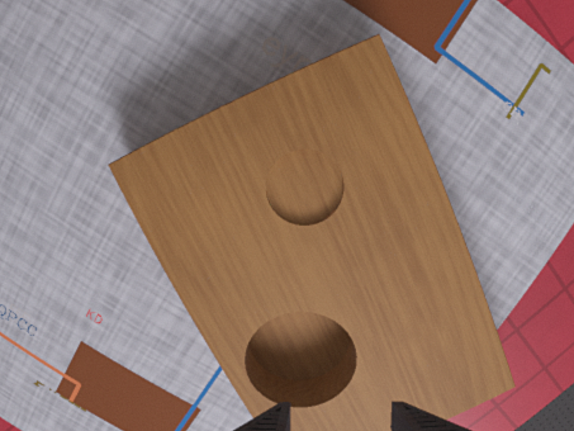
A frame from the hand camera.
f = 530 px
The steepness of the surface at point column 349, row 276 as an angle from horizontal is 0°.
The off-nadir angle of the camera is 15°.
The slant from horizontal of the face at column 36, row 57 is 0°.
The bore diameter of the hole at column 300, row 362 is 55 mm.
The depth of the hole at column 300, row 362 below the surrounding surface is 27 mm.
